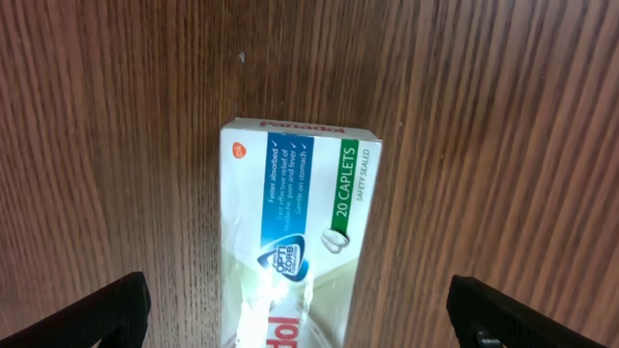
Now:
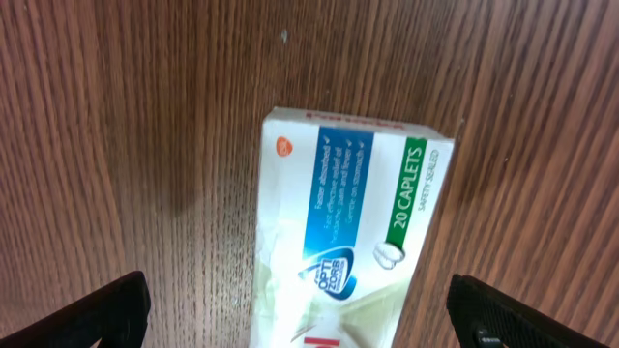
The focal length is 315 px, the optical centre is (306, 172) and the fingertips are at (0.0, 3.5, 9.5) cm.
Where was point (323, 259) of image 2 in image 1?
[279, 246]
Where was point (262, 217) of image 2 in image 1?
[225, 211]
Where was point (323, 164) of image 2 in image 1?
[273, 164]
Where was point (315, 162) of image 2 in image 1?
[266, 163]
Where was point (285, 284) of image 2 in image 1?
[247, 269]
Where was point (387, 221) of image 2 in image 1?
[330, 211]
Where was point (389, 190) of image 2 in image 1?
[330, 184]
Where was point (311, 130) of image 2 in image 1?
[261, 135]
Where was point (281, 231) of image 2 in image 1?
[241, 222]
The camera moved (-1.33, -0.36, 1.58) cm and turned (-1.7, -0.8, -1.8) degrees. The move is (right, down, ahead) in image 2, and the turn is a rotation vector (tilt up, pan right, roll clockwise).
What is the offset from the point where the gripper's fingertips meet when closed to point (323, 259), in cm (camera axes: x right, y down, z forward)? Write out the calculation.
Same point in image 1: (279, 246)
Lens distortion: small
Corrected for the turn = (279, 246) rotated by (1.7, 0.8, 1.8) degrees = (281, 235)
Disparity in x = 281 - 323 = -42 px
Pixels from centre = 281 - 306 = -25 px
Depth = (focal length * move right - pixels from centre * move ahead) / disparity = (315 * (-1.33) - (-25) * 1.58) / (-42) = (-418.95 - (-39.5)) / (-42) = -379.45 / (-42) = 9.0 cm
Right of the camera = (x - centre x) * depth / focal length = (323 - 306) * 9.0 / 315 = 0.5 cm
Down from the camera = (y - centre y) * depth / focal length = (259 - 172) * 9.0 / 315 = 2.5 cm
From the fingertips = (right, down, depth) - fingertips = (0.5, 2.5, 9.0) - (0.0, 3.5, 9.5) = (0.5, -1.0, -0.5) cm
Would closing now pinch that exact spot? maybe
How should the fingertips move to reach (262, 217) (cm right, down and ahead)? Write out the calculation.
Same point in image 1: (225, 211)
Lens distortion: small
Corrected for the turn = (225, 211) rotated by (1.7, 0.8, 1.8) degrees = (229, 199)
Disparity in x = 229 - 262 = -33 px
Pixels from centre = 229 - 306 = -77 px
Depth = (focal length * move right - pixels from centre * move ahead) / disparity = (315 * (-1.33) - (-77) * 1.58) / (-33) = (-418.95 - (-121.66)) / (-33) = -297.29 / (-33) = 9.0 cm
Right of the camera = (x - centre x) * depth / focal length = (262 - 306) * 9.0 / 315 = -1.3 cm
Down from the camera = (y - centre y) * depth / focal length = (217 - 172) * 9.0 / 315 = 1.3 cm
From the fingertips = (right, down, depth) - fingertips = (-1.3, 1.3, 9.0) - (0.0, 3.5, 9.5) = (-1.3, -2.2, -0.5) cm
Would closing now pinch that exact spot? no
